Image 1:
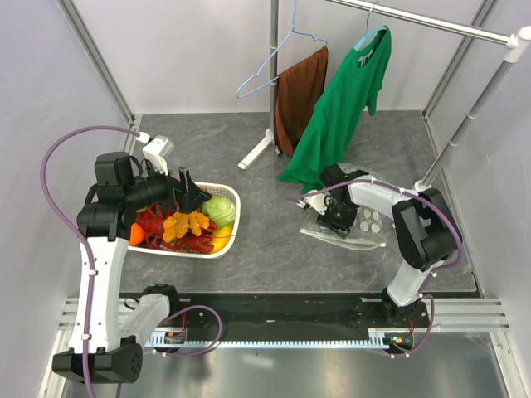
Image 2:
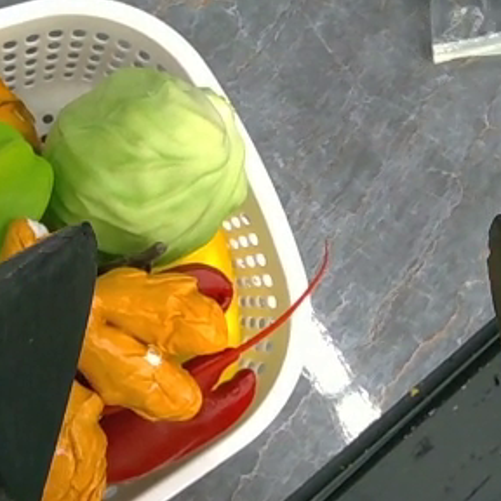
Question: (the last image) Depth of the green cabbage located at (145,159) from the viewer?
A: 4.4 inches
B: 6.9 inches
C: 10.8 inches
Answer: C

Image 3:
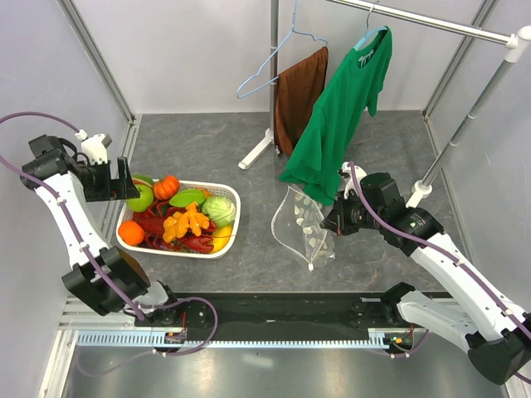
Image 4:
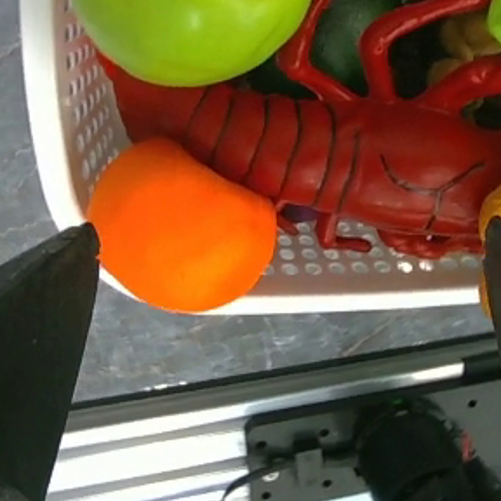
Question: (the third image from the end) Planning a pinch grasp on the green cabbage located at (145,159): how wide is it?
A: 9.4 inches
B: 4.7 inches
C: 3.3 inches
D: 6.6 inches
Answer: C

